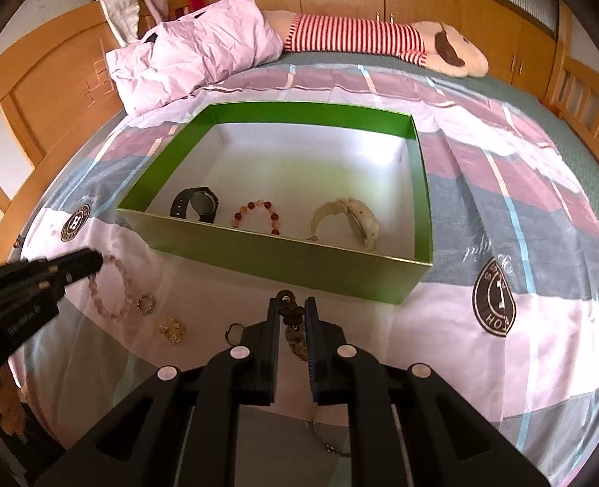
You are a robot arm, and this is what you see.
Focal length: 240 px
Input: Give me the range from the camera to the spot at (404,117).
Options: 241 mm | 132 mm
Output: 241 mm
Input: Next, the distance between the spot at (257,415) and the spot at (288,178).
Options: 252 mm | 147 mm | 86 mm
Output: 252 mm
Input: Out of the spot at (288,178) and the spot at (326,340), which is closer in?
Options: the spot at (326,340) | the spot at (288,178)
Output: the spot at (326,340)
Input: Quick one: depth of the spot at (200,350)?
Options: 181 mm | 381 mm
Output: 181 mm
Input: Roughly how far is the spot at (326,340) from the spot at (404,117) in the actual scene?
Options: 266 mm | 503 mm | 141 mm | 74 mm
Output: 266 mm
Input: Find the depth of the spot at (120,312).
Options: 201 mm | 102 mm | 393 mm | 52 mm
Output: 201 mm
